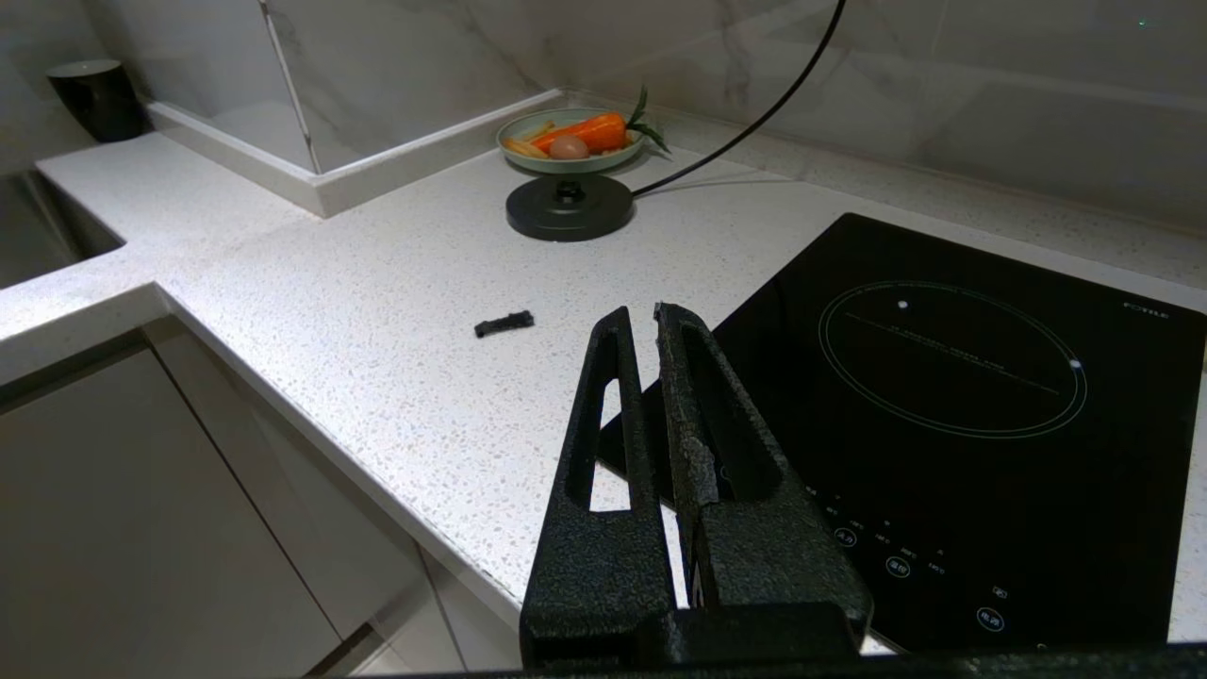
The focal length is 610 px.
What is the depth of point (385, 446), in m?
0.419
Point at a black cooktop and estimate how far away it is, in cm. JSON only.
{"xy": [969, 383], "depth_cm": 44.3}
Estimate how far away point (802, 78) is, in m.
0.629
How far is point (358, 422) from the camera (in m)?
0.437
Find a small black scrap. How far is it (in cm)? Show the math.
Pixel: (513, 322)
Endpoints: (474, 330), (532, 317)
Span in the image = √((532 − 474)² + (330 − 317)²) = 59 px
Real span ≈ 5.0 cm
Depth = focal length × real span ÷ span in the image = 610 × 5.0 ÷ 59 = 51.7 cm
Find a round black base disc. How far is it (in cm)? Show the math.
Pixel: (568, 208)
Endpoints: (506, 207), (632, 207)
Span in the image = 632 − 506 = 126 px
Real span ≈ 13.7 cm
Depth = focal length × real span ÷ span in the image = 610 × 13.7 ÷ 126 = 66.3 cm
